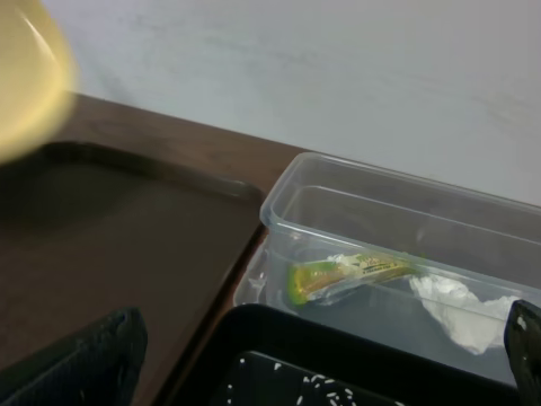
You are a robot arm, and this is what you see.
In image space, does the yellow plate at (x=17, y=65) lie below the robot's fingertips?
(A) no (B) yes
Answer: (A)
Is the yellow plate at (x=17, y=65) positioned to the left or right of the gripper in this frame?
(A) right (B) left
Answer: (B)
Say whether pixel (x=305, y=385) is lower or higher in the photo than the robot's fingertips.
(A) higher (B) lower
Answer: (B)
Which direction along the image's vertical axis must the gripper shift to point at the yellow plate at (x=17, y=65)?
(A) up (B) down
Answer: (A)
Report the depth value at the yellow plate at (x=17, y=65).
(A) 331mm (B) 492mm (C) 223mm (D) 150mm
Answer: (A)
